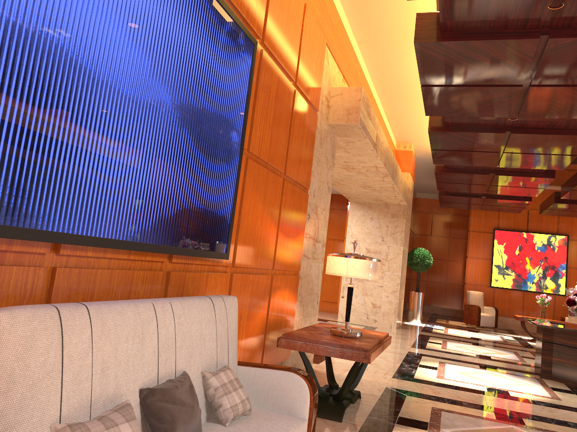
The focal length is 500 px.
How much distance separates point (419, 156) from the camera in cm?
1255

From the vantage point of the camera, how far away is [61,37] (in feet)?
5.68

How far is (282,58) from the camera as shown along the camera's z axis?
394cm

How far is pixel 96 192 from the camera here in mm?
1955

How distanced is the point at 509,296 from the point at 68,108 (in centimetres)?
1502

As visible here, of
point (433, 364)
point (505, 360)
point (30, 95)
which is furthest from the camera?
point (505, 360)

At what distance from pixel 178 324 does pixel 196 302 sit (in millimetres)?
215

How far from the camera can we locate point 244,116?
3213mm

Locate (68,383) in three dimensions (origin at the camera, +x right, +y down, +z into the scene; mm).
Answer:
(-677, 579, 1536)

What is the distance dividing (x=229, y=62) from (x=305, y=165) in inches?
75.4

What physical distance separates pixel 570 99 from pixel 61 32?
5.42m

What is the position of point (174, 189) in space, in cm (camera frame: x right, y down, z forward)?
(-57, -3, 249)

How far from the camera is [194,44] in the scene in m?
2.57

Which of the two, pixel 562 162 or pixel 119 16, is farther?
pixel 562 162

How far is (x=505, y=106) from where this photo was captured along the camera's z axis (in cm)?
592

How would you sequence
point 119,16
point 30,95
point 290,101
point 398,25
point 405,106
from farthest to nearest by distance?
1. point 405,106
2. point 398,25
3. point 290,101
4. point 119,16
5. point 30,95

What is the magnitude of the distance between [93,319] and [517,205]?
12782 mm

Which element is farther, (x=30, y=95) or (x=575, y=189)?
(x=575, y=189)

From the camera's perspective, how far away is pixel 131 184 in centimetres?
216

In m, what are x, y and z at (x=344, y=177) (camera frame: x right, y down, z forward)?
(0.98, -0.33, 8.71)

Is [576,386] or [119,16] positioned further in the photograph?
[576,386]

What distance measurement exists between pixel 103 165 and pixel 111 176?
7cm

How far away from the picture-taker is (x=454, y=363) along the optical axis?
7.24 metres
